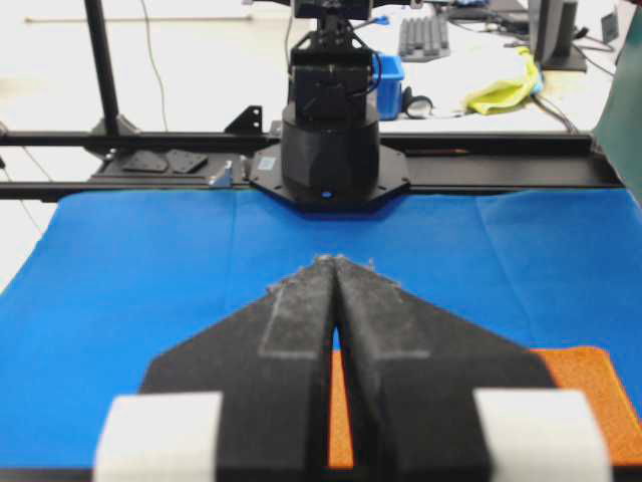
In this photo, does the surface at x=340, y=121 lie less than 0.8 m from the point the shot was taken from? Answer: Yes
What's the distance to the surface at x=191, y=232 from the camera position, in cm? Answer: 58.8 cm
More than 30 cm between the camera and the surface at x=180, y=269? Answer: Yes
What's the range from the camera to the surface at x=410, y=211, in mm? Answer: 608 mm
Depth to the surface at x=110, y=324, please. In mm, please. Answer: 491 mm
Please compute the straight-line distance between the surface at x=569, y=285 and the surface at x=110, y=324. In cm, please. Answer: 35.6 cm
